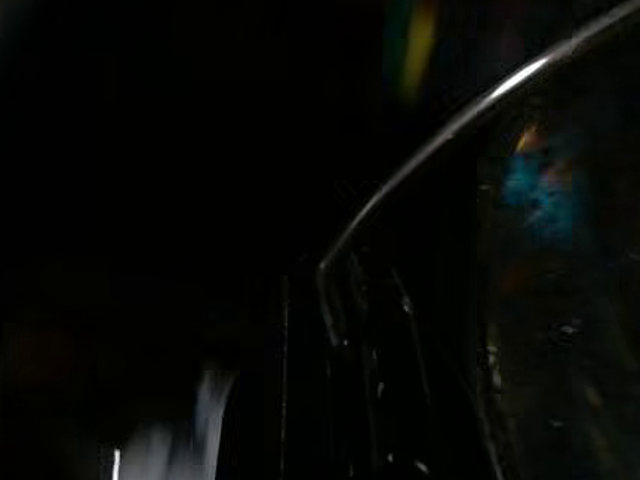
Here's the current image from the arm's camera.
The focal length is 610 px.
Question: Please report the distance between the lens and the point at (341, 277). [centimetres]
Answer: 9.4

Question: How much distance lies between the point at (374, 380) and the point at (283, 455), point to point in centimetres?
Answer: 1.5

Question: The point at (374, 380): more than 10 centimeters from the lens or not? Yes or no?
Answer: No.

Question: Which is the closer of the two, the point at (283, 455) or the point at (326, 292)?
Answer: point at (283, 455)

Question: Range to the point at (337, 302) in centimetres?
Answer: 9.1

Question: How far are the point at (326, 292) and the point at (341, 277) from each other in centimetres?
Answer: 0.3

Question: What distance is the point at (357, 285) from the camera at in centimetres?
Answer: 9.1

Question: I'm wondering how far the point at (357, 285) is from the point at (337, 302). [centimetres]
Answer: 0.4

